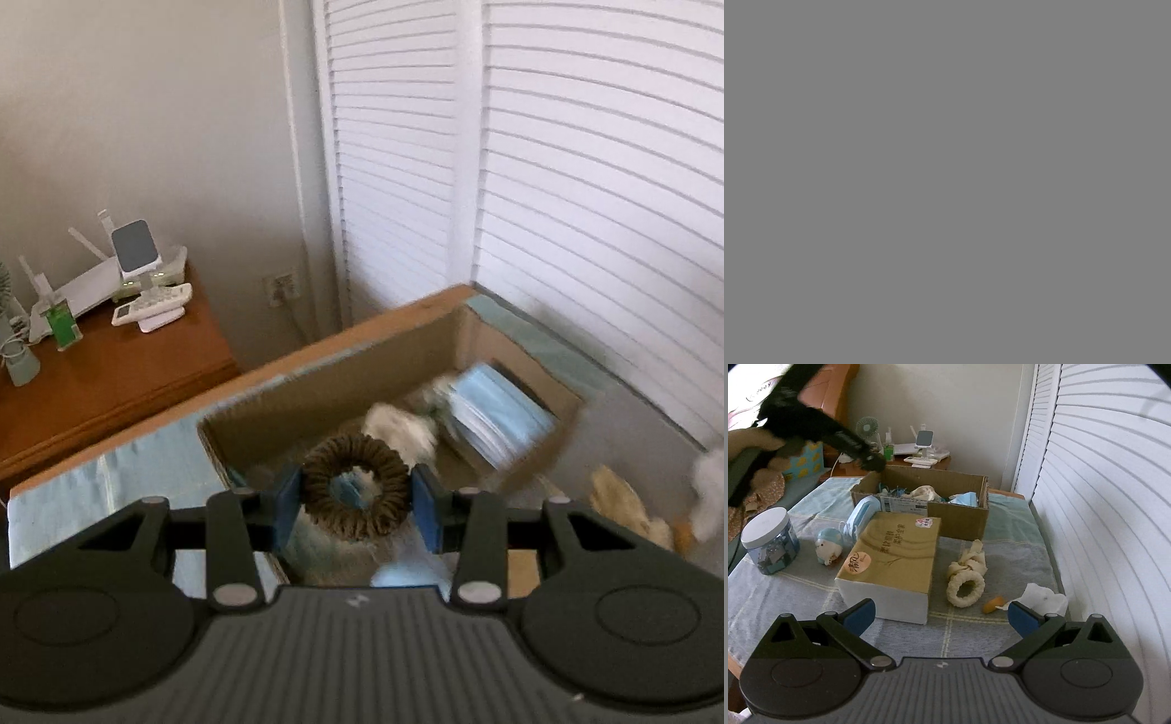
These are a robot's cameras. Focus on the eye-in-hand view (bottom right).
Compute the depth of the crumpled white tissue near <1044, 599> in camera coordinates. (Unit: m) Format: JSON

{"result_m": 0.216}

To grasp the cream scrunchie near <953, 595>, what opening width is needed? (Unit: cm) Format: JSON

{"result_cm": 4.5}

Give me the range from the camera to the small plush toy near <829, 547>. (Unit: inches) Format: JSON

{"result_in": 10.3}

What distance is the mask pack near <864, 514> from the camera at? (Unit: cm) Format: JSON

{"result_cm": 26.1}

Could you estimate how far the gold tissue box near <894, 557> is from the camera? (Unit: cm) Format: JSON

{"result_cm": 21.0}

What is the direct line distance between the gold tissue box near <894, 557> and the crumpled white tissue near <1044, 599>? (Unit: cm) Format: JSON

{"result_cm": 17.5}

